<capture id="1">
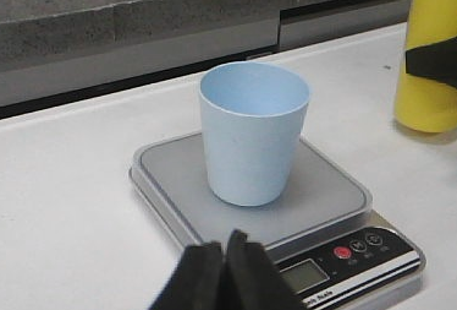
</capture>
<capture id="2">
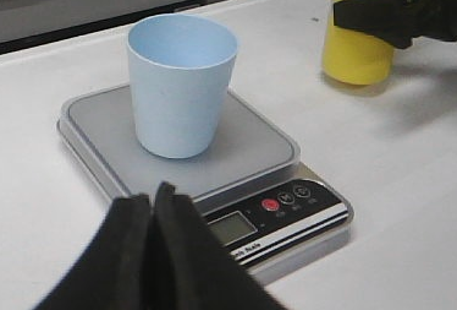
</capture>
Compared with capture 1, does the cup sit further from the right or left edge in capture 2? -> right
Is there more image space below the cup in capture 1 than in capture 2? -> no
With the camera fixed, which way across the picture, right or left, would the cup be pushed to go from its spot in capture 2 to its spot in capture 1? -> right
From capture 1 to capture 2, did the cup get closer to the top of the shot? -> yes
